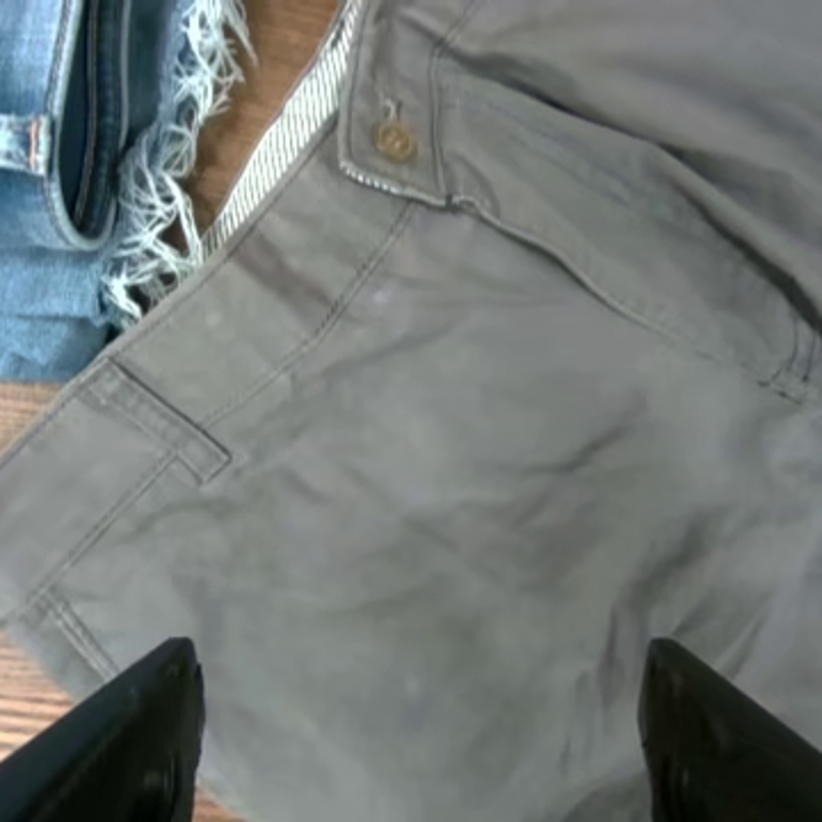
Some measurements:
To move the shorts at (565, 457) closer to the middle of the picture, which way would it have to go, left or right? Left.
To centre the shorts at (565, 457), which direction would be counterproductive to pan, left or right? Left.
